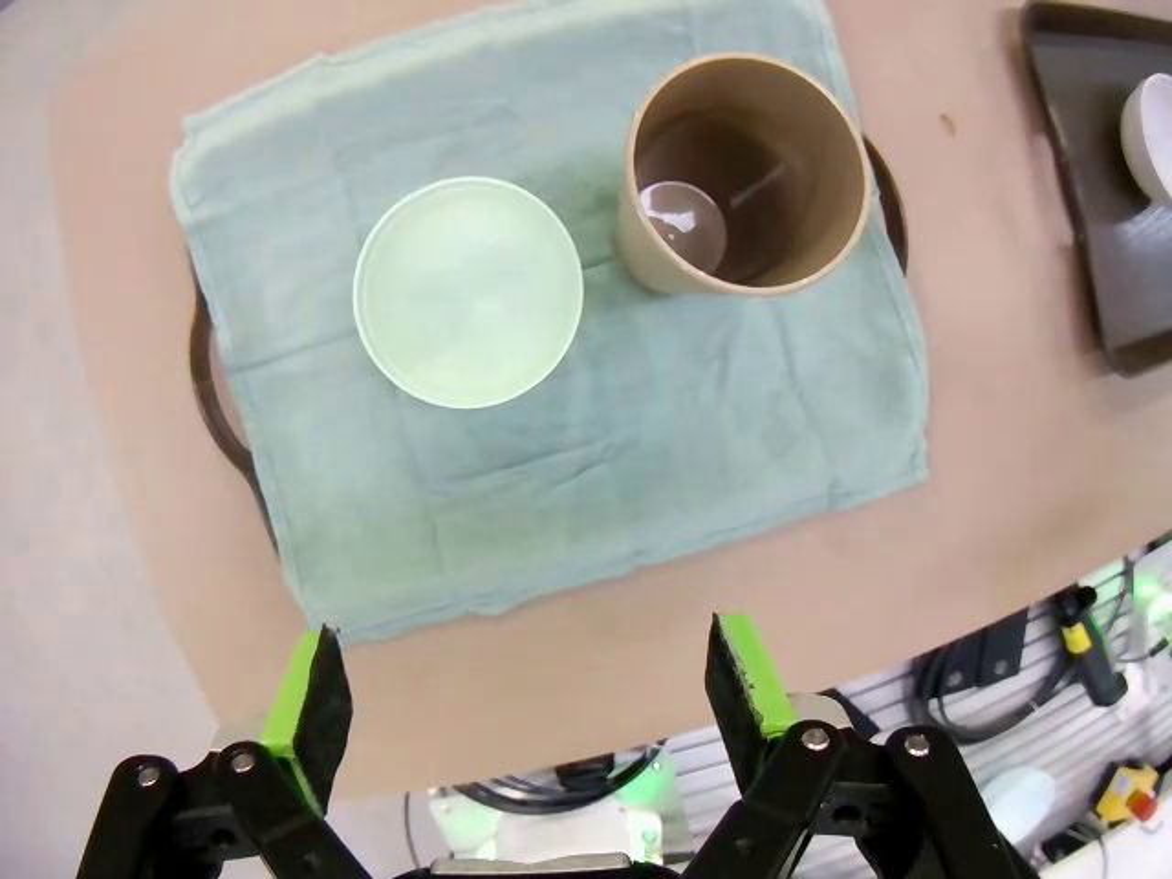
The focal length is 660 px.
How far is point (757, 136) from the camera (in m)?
0.263
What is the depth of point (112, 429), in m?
0.380
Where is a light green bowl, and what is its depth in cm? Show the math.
Location: (469, 270)
Edge pixels: (467, 178), (467, 407)
Apparent span = 407 - 178 = 229 px
Physical span ≈ 11.6 cm
Depth = focal length * physical span / apparent span = 660 * 11.6 / 229 = 33.4 cm
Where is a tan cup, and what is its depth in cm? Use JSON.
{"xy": [746, 187], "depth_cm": 31.8}
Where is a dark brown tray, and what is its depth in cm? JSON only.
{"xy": [1128, 279], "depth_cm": 37.2}
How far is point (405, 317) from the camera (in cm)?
33.4
